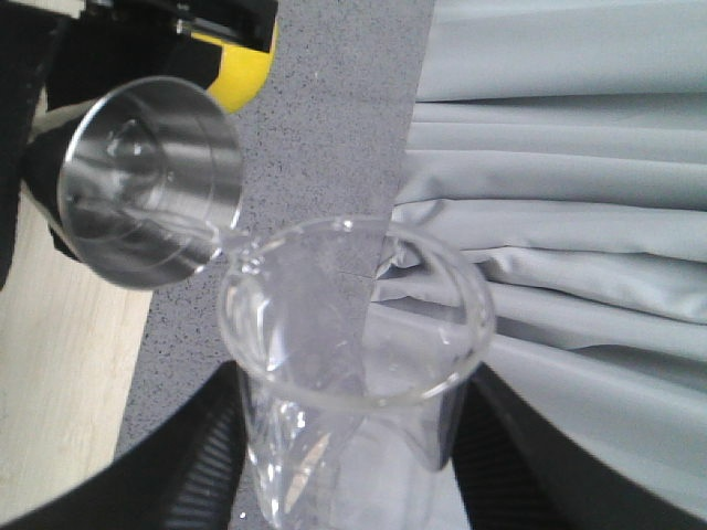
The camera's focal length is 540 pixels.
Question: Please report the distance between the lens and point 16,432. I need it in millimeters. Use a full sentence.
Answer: Along the camera's viewing axis, point 16,432 is 249 mm out.

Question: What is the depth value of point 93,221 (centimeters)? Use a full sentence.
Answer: Seen from the camera, point 93,221 lies at a depth of 12.5 cm.

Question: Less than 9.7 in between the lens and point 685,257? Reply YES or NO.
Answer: NO.

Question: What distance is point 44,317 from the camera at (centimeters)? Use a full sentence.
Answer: The camera is separated from point 44,317 by 25.2 cm.

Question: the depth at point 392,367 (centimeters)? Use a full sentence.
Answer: Relative to the camera, point 392,367 sits at a depth of 11.2 cm.

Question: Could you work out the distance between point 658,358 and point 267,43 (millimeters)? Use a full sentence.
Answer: Point 658,358 and point 267,43 are 442 mm apart.

